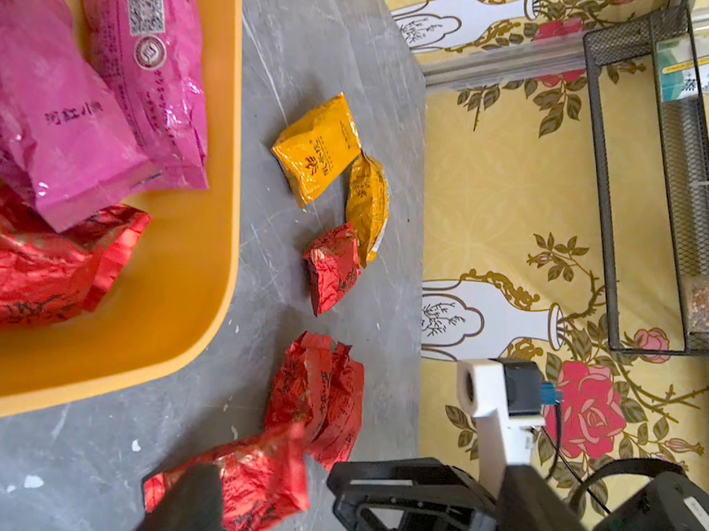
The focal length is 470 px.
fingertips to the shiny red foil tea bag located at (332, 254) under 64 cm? yes
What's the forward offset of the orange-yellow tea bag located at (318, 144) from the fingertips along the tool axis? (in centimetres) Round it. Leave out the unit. 33
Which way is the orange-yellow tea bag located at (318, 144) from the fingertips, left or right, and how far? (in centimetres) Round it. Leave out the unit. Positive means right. -3
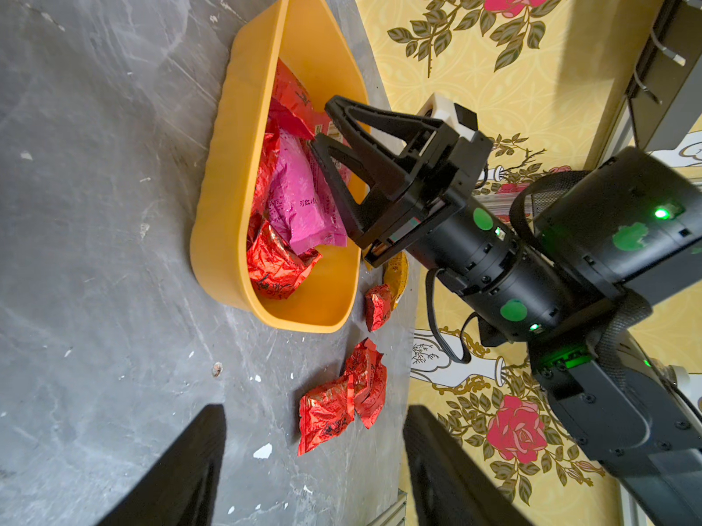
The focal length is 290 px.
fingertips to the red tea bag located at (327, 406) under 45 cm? yes
